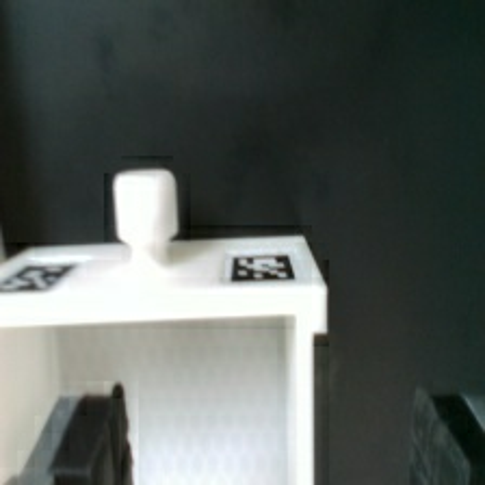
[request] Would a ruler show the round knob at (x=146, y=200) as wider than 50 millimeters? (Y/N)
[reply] N.
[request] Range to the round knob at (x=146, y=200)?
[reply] 10.9 centimeters.
